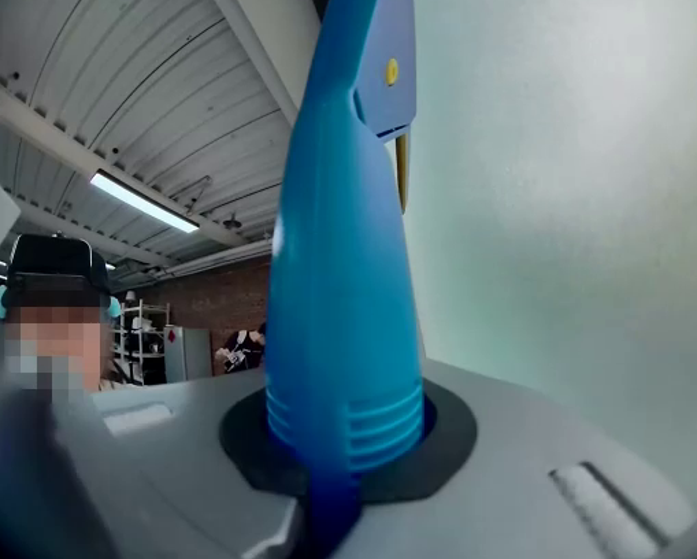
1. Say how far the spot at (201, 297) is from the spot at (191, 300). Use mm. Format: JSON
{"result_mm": 282}
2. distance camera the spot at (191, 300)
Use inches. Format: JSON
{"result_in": 124.6}
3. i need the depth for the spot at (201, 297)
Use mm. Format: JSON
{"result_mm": 3121}
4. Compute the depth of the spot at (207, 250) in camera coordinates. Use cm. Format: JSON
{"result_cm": 305.5}
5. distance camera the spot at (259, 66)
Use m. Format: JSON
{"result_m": 0.700}
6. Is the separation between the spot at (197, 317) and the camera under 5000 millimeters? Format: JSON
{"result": true}
